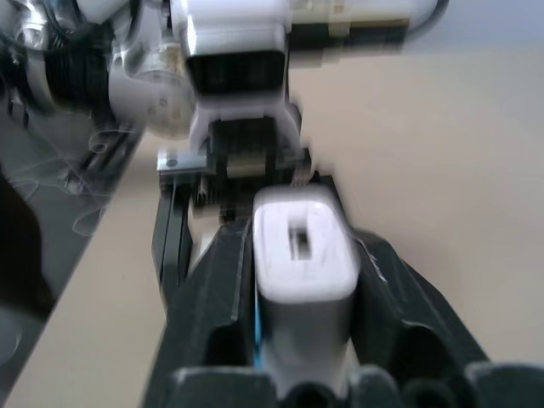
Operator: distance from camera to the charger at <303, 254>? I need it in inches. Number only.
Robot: 2.9
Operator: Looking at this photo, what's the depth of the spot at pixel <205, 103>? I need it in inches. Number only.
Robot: 6.0
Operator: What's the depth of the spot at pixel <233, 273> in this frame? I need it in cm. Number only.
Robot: 7.0
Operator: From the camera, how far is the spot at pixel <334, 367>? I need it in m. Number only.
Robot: 0.080
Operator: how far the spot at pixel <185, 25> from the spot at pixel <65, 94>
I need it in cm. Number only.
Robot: 16.7
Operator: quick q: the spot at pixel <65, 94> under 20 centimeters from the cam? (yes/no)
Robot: No.
